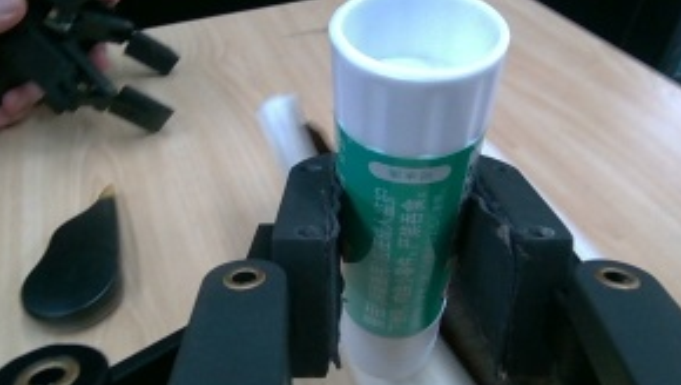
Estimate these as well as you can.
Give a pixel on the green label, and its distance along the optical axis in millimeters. <412, 177>, 80 millimetres
